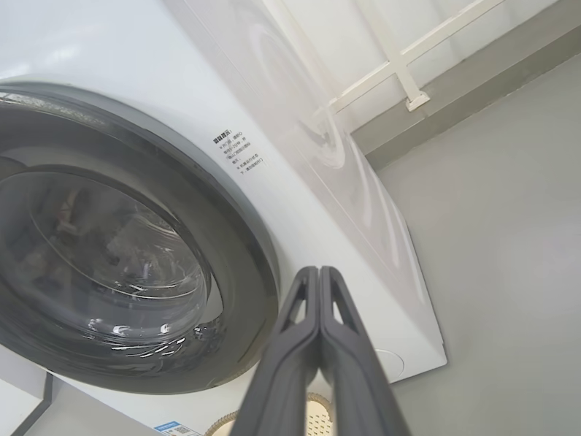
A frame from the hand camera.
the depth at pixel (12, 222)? ~48.7 cm
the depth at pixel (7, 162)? ~37.9 cm
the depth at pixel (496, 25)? ~104.9 cm
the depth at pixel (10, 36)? ~32.1 cm
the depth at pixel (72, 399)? ~140.2 cm
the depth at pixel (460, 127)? ~101.8 cm
